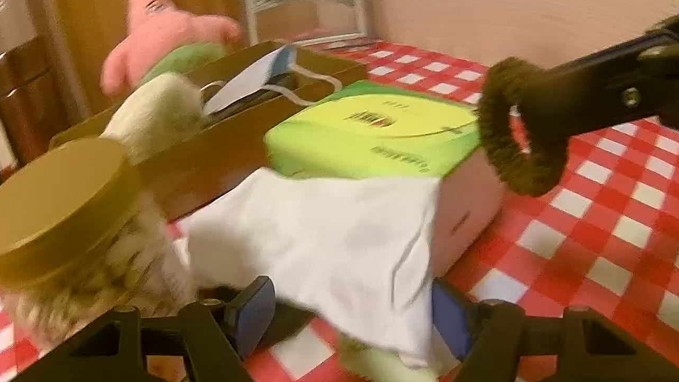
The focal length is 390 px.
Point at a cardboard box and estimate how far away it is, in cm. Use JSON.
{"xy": [368, 129], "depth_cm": 22.7}
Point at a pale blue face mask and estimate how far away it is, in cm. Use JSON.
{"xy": [280, 62], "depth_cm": 35.6}
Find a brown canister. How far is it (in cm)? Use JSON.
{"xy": [28, 117], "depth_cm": 39.5}
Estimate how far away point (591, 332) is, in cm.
7.6
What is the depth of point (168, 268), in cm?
16.6
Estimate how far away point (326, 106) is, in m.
0.27
